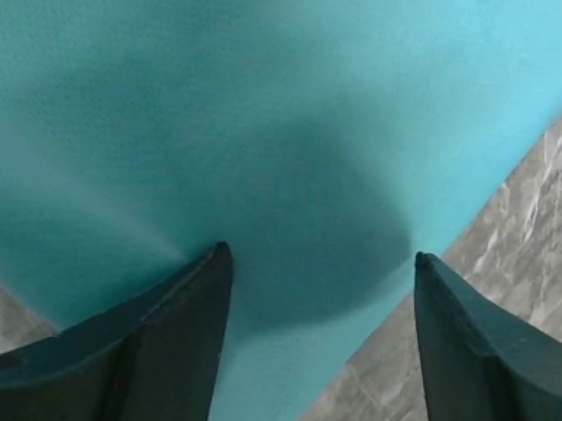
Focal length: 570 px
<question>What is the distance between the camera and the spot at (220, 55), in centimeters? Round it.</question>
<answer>13 cm</answer>
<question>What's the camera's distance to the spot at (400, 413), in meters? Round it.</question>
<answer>0.21 m</answer>
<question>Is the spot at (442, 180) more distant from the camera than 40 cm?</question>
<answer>nope</answer>
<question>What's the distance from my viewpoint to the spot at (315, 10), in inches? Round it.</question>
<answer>5 in</answer>
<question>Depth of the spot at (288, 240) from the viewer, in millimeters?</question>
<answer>150 mm</answer>
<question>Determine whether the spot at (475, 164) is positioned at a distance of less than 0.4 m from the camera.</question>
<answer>yep</answer>
